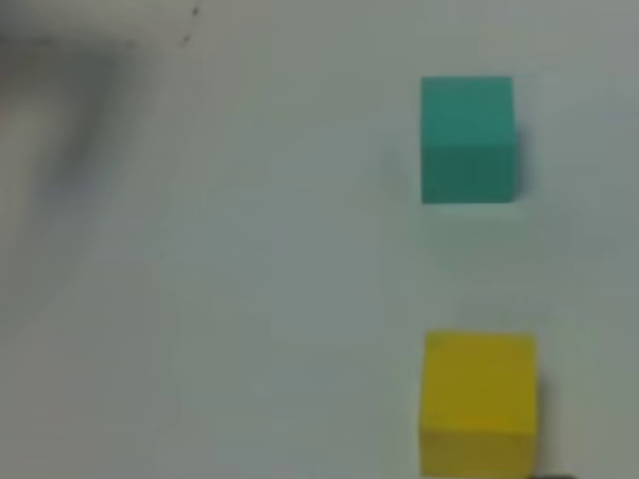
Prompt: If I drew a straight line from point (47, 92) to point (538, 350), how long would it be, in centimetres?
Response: Just about 26.1 cm.

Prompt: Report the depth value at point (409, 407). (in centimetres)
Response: Maybe 37.2 cm.

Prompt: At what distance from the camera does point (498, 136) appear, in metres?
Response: About 0.410 m from the camera.

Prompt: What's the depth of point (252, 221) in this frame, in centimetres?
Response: Somewhere near 43.6 cm.

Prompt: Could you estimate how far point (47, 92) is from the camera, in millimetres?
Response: It's roughly 497 mm from the lens.

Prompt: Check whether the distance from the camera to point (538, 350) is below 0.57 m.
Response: yes

